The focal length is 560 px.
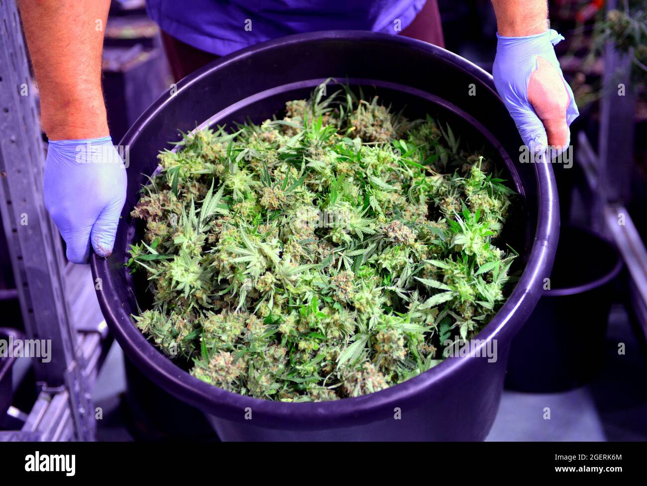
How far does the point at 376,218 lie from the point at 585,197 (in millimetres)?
1490

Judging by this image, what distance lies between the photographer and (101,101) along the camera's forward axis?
87 cm

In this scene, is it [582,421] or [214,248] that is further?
[582,421]

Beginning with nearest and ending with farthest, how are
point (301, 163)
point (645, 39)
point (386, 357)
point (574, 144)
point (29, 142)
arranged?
point (386, 357)
point (301, 163)
point (29, 142)
point (645, 39)
point (574, 144)

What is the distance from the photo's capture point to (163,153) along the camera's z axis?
3.15 ft

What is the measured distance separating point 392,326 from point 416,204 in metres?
0.23

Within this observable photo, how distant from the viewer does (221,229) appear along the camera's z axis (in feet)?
2.79

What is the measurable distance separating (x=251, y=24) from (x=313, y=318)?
2.11 ft

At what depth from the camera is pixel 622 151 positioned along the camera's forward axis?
1758 millimetres

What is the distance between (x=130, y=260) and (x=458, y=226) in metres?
0.51

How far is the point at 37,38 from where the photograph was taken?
79 centimetres

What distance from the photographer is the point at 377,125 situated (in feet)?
3.29

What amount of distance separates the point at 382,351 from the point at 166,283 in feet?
1.08

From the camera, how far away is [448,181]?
942 millimetres

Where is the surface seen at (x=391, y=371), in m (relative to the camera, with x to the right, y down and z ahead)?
(0.09, 0.18, 0.76)

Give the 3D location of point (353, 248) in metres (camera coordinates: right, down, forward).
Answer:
(0.05, 0.01, 0.85)

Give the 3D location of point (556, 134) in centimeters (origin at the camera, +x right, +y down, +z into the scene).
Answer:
(37, -17, 89)

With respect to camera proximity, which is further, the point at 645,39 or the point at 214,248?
the point at 645,39

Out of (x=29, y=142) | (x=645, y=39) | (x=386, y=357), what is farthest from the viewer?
(x=645, y=39)

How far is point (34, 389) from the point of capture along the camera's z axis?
5.18ft

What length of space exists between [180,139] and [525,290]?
0.64 metres

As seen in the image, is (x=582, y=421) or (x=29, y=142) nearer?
(x=29, y=142)

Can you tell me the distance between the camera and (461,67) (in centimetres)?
90
